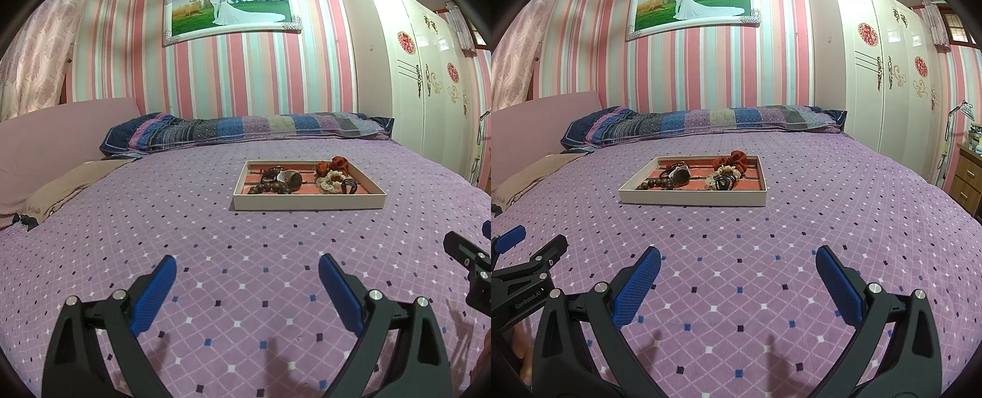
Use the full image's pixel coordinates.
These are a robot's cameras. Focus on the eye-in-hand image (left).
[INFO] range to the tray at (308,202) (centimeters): 36
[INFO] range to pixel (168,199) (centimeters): 46
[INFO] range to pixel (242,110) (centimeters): 166
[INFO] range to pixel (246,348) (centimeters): 14
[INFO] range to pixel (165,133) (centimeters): 119
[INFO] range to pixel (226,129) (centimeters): 114
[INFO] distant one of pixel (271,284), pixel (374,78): pixel (374,78)
